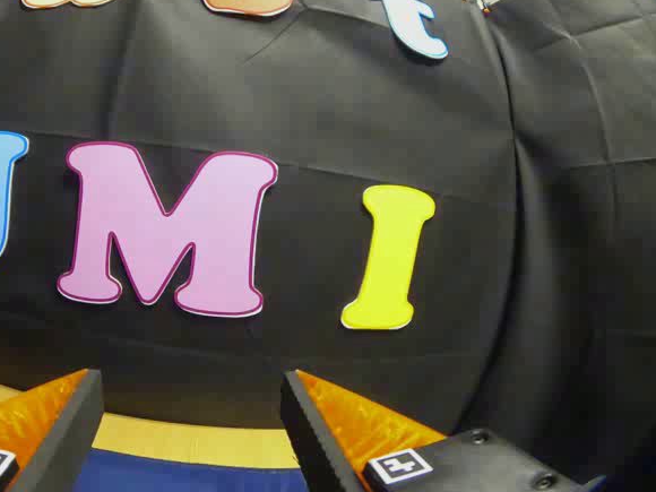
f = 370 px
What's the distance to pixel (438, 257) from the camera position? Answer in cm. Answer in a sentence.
The camera is 72.7 cm from pixel (438, 257).
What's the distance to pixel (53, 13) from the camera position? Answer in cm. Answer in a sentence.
The camera is 42.8 cm from pixel (53, 13).
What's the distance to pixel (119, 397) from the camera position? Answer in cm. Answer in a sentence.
The camera is 54.8 cm from pixel (119, 397).
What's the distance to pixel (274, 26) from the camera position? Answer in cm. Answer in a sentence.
The camera is 59.5 cm from pixel (274, 26).
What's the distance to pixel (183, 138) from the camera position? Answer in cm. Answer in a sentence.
The camera is 53.8 cm from pixel (183, 138).
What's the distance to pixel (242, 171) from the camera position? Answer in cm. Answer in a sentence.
The camera is 56.8 cm from pixel (242, 171).
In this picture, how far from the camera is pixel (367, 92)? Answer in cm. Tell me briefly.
Depth: 65.5 cm.
